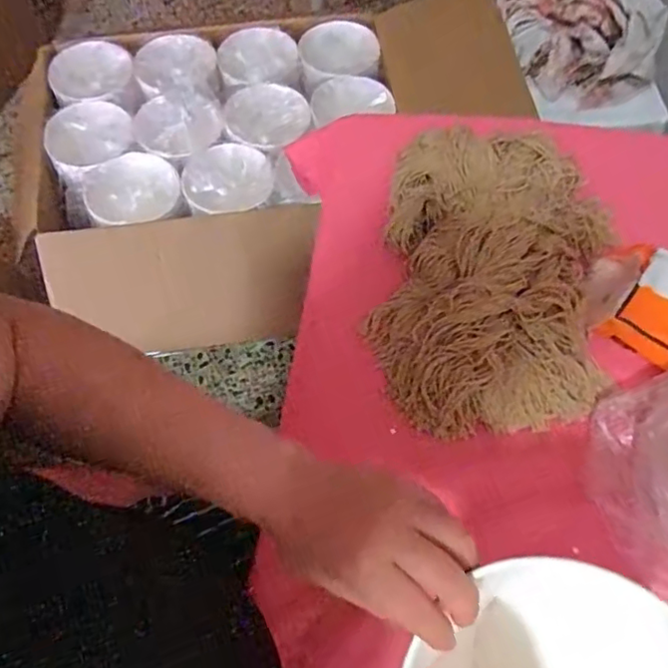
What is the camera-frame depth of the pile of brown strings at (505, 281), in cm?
57.7
